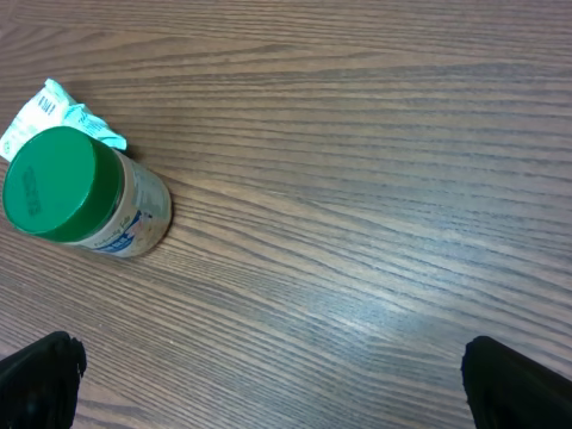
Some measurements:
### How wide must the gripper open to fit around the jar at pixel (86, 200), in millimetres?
~61mm

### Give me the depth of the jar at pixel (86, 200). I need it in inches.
~8.3in

